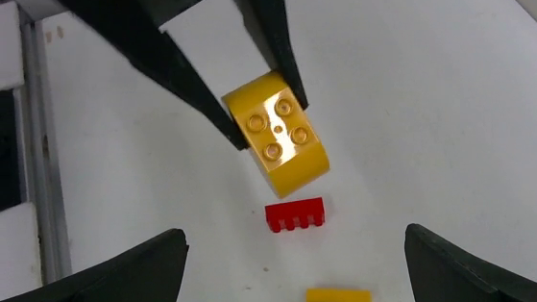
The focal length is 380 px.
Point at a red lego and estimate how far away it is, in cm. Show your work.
Position in the image: (303, 213)
Opposite edges: (266, 219), (324, 211)
Size in the image = sqrt((324 - 266)**2 + (219 - 211)**2) = 59 px
Real size ~ 6.3 cm
Depth = focal length * real size / size in the image = 380 * 6.3 / 59 = 40.6 cm
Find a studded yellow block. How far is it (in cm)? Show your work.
Position in the image: (269, 115)
Opposite edges: (250, 83), (307, 181)
Size in the image = sqrt((307 - 250)**2 + (181 - 83)**2) = 113 px
Real size ~ 5.8 cm
Depth = focal length * real size / size in the image = 380 * 5.8 / 113 = 19.5 cm
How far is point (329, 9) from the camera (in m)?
0.585
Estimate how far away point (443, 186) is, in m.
0.446
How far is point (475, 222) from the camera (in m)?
0.425
